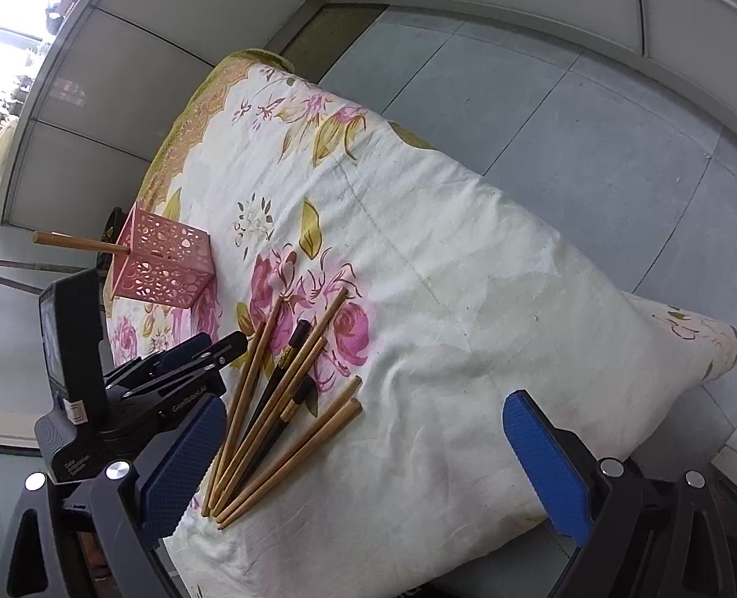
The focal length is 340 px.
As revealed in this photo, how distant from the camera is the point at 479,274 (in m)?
0.175

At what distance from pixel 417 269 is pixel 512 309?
0.062m

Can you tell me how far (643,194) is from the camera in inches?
14.32

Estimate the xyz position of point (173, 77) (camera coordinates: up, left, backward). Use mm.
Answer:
(735, 643, -830)

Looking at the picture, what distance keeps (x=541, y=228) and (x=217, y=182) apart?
1.231ft

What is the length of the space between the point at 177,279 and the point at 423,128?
0.522 metres

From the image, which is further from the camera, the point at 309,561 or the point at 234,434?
the point at 234,434

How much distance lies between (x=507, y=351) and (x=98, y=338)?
0.212m

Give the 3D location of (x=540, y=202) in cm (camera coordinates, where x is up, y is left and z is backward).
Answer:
(14.7, -26.1, -46.2)

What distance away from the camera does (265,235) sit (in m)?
0.297

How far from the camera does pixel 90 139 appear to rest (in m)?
0.770

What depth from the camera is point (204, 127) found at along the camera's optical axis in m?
0.459

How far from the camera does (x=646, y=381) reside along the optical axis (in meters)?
0.117

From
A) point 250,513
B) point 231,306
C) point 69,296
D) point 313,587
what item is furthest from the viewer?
point 231,306

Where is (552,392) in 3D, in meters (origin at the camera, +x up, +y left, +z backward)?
(-0.044, -0.088, -0.143)

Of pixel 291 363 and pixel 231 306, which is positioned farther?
pixel 231 306

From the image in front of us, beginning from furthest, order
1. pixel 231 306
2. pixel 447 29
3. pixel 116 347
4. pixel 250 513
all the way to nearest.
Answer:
pixel 447 29, pixel 116 347, pixel 231 306, pixel 250 513

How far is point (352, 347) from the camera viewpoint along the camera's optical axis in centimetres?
21.9

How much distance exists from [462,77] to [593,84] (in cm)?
26.5

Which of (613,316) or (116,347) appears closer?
(613,316)

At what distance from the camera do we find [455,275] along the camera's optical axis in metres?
0.183

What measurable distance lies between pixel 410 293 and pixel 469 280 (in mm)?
37

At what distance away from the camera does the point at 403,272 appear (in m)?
0.204
